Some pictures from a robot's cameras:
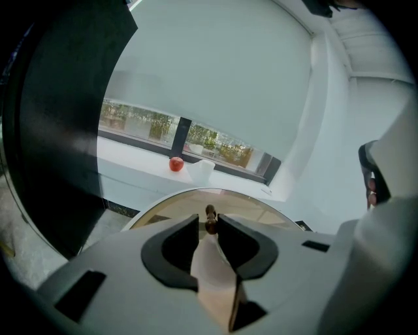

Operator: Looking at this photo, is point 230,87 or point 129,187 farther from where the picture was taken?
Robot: point 230,87
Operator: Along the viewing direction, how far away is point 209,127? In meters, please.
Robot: approximately 0.567 meters
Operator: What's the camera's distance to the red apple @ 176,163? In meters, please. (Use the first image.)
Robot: approximately 0.505 meters
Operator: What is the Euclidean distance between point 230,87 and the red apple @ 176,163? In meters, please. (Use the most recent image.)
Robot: approximately 0.553 meters
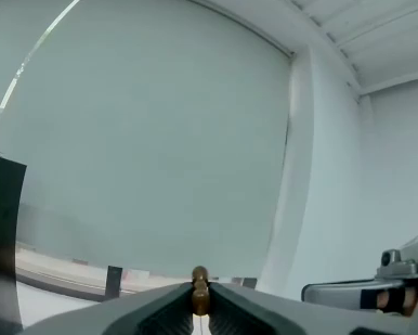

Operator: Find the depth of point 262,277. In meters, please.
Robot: approximately 0.884 meters
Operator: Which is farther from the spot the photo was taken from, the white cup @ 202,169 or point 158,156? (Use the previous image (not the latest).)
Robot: point 158,156
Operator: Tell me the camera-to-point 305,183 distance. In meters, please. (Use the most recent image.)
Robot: approximately 0.912 meters
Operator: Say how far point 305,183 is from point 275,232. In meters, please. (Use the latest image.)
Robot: approximately 0.360 meters
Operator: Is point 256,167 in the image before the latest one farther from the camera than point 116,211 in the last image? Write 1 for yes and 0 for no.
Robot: 1
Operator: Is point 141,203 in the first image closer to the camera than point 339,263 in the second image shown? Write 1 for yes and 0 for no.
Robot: 1
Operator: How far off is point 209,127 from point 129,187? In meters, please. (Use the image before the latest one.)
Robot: approximately 0.550 meters
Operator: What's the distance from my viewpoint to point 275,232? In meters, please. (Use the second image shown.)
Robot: approximately 0.955 meters
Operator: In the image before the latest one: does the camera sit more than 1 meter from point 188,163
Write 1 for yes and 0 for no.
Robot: 0
